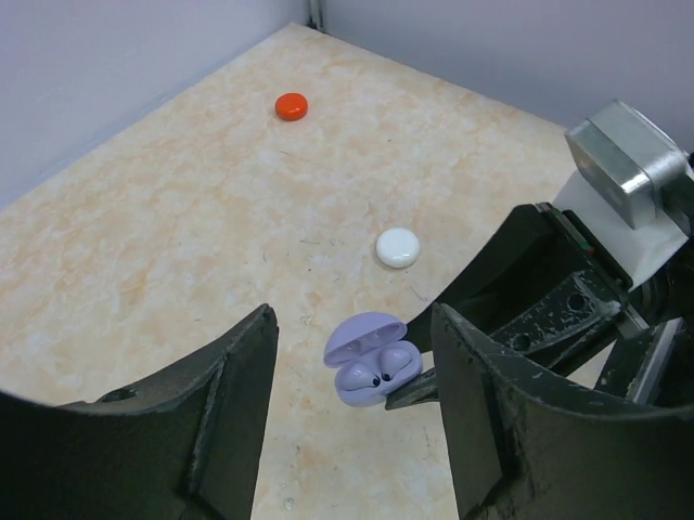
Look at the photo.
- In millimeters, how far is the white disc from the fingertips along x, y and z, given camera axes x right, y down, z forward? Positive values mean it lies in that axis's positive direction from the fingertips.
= (50, -33, 325)
